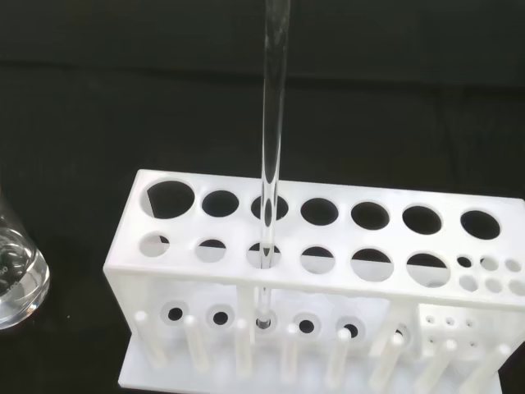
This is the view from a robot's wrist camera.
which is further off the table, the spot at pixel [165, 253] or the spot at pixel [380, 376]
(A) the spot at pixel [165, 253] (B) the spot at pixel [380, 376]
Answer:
A
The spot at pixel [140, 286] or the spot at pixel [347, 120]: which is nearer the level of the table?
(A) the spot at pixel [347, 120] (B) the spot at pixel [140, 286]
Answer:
A
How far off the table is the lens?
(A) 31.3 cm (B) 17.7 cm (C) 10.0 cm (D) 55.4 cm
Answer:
A
